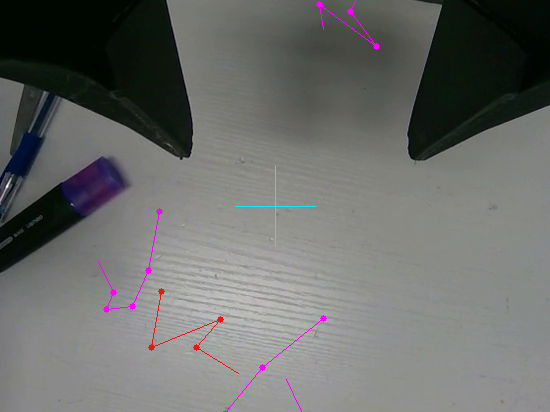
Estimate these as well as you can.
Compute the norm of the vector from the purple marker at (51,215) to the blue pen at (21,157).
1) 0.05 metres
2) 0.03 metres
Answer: 1
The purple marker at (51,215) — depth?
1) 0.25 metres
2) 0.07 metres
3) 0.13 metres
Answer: 1
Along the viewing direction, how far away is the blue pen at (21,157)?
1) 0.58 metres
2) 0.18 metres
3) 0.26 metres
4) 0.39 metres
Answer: 3
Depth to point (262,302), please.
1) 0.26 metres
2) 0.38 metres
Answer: 1
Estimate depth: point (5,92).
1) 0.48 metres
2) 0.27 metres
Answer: 2
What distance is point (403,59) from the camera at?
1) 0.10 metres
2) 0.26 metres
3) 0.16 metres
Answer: 2
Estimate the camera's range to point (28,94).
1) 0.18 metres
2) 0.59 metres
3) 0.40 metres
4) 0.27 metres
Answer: 4
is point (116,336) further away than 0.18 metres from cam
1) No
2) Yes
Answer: 2
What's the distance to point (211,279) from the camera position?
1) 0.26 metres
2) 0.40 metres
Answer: 1
